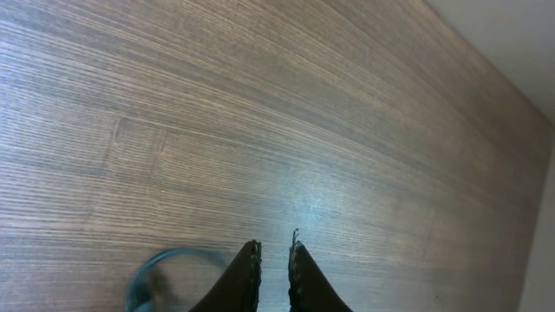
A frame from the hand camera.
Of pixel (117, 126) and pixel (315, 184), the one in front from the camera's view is pixel (117, 126).
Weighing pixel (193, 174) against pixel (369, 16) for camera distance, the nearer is pixel (193, 174).
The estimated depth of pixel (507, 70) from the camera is 21.0 inches.
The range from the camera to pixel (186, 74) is 9.8 inches.
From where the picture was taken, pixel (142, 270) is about 9.6 inches away.
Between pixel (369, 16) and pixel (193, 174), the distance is 11.4 inches.
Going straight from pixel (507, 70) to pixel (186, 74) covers 23.7 inches.
